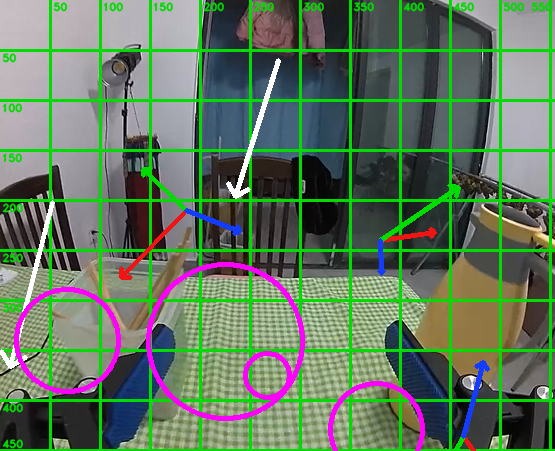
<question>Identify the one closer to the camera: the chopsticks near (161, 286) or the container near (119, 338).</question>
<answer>The container.</answer>
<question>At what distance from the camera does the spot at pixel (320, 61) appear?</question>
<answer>8 ft.</answer>
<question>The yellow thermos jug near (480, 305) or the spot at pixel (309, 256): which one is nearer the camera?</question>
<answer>The yellow thermos jug near (480, 305).</answer>
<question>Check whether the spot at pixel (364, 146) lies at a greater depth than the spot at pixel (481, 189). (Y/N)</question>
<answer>Y.</answer>
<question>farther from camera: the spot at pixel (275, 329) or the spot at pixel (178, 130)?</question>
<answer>The spot at pixel (178, 130).</answer>
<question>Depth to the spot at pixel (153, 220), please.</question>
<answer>5 ft.</answer>
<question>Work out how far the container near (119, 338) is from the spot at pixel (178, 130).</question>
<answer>5 ft.</answer>
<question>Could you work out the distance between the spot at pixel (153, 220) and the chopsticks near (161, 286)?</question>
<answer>5 ft.</answer>
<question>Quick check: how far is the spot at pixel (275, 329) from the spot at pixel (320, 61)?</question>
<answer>8 ft.</answer>
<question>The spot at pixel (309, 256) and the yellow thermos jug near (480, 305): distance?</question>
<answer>7 ft.</answer>
